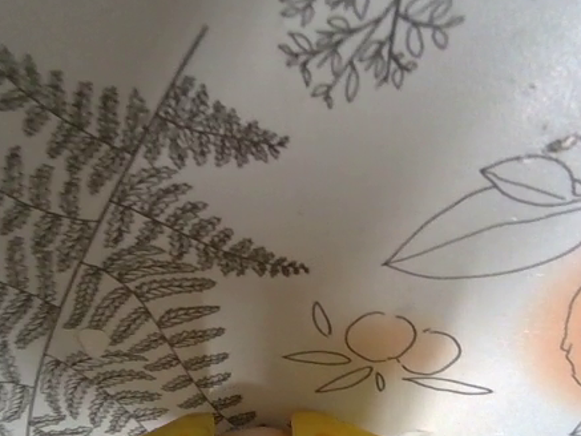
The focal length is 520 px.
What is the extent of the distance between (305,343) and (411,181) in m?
0.032

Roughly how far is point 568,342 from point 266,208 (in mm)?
48

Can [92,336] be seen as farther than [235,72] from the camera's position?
Yes

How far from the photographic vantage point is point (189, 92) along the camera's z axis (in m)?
0.062

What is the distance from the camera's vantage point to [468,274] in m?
0.072

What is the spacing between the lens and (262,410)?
9.2 centimetres

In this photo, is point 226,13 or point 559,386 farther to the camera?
point 559,386

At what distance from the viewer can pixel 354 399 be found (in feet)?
0.288

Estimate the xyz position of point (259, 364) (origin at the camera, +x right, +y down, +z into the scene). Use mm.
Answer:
(-5, 25, 86)

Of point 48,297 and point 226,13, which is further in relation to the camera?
point 48,297

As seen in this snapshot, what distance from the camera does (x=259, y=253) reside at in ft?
0.242

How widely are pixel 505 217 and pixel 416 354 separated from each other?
2.6 centimetres

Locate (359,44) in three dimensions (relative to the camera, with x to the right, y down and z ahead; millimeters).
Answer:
(7, -19, 58)

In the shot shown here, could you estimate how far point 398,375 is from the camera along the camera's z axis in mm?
84

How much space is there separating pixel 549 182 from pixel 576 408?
4.2 cm

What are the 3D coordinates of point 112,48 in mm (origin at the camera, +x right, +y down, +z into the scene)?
(-21, -20, 60)

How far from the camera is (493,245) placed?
7.0 cm

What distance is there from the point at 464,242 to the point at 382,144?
0.018 metres

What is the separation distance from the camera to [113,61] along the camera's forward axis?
0.061 m

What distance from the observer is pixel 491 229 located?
0.068m
